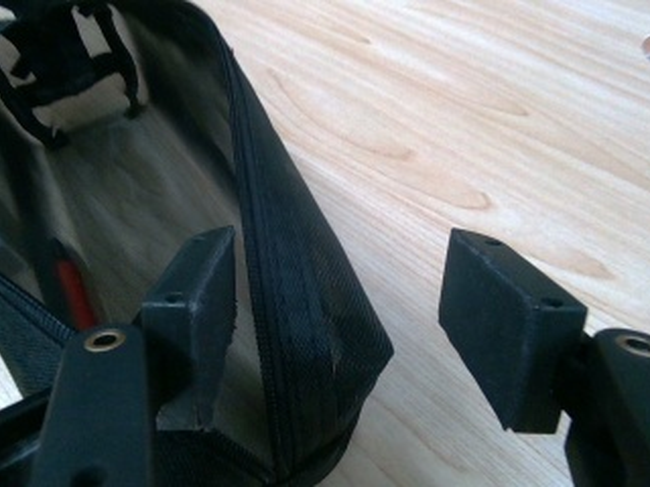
[request] Depth comparison between the surface at <344, 126> and the surface at <74, 260>: which is farther? Use a full sentence.
[reply] Between the surface at <344, 126> and the surface at <74, 260>, the one lying at greater depth is the surface at <344, 126>.
[request] what depth is the surface at <407, 65> at
Use a full sentence.
[reply] Measured from the camera, the surface at <407, 65> is 0.247 m away.
[request] Tell me how far into the scene the pouch seen at <118, 203> sits, measured from the camera. Use a full sentence.
[reply] The pouch seen at <118, 203> lies at roughly 0.190 m from the camera.
[request] Tell me how far into the scene the surface at <646, 43> sits, measured from the camera. Use a full sentence.
[reply] The estimated depth of the surface at <646, 43> from the camera is 0.262 m.
[request] which is nearer, the surface at <47, 45> or the surface at <135, 126>
Use a full sentence.
[reply] Comparing the surface at <47, 45> and the surface at <135, 126>, the smaller distance from the camera belongs to the surface at <47, 45>.
[request] Give me the range from the camera to the surface at <596, 439>. Use a full sentence.
[reply] From where the picture was taken, the surface at <596, 439> is about 0.066 m away.
